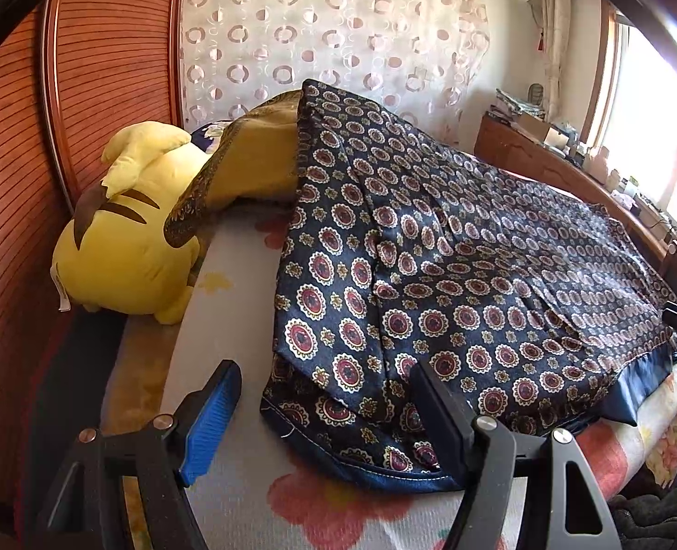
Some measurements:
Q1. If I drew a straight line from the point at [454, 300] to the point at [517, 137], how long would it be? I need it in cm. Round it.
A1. 204 cm.

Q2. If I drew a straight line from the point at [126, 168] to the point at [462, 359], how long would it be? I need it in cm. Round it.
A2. 44 cm.

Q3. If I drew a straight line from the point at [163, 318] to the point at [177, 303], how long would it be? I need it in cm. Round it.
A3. 3 cm.

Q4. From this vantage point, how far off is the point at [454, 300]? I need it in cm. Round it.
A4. 14 cm.

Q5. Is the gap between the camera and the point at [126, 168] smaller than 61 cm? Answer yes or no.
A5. Yes.

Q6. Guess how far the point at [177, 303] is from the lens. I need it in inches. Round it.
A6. 15 in.

